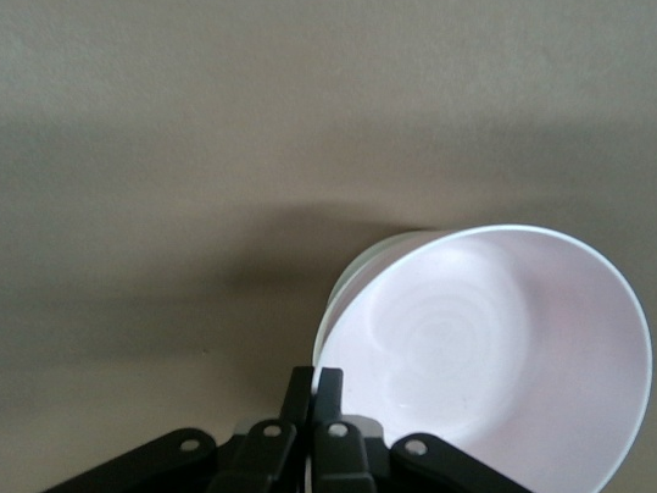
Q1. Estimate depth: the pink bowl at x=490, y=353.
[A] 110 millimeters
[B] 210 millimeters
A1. [B] 210 millimeters

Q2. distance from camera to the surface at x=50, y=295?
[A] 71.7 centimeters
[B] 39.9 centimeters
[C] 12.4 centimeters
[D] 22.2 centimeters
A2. [D] 22.2 centimeters

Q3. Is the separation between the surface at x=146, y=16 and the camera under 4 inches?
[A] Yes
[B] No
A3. [B] No

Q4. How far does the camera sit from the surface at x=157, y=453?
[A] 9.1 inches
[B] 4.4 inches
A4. [B] 4.4 inches

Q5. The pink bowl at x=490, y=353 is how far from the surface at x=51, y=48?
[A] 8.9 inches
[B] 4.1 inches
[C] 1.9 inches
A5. [A] 8.9 inches

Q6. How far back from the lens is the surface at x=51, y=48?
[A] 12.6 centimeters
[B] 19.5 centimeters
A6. [B] 19.5 centimeters

